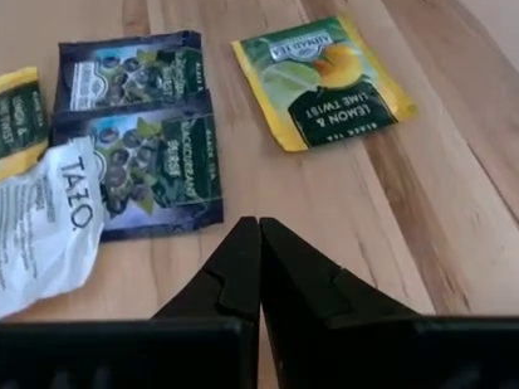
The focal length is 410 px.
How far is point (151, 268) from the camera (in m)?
0.157
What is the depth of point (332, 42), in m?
0.211
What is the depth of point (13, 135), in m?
0.189
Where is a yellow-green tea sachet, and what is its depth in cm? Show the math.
Pixel: (327, 93)
Edges: (258, 99), (380, 65)
Apparent span = √((380 − 258)² + (99 − 65)²) = 127 px
Physical span ≈ 6.4 cm
Depth = focal length × physical span ÷ apparent span = 410 × 6.4 ÷ 127 = 20.7 cm
